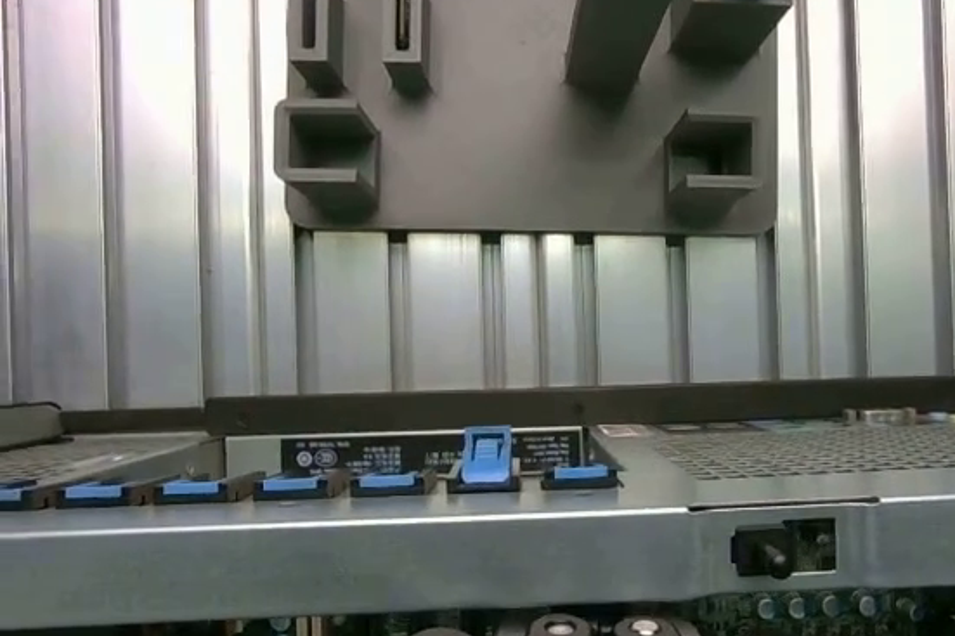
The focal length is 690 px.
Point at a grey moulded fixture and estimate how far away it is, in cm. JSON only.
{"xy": [406, 7], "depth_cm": 26.9}
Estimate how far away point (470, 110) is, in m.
0.29
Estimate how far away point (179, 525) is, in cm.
12.2
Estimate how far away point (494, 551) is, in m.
0.12
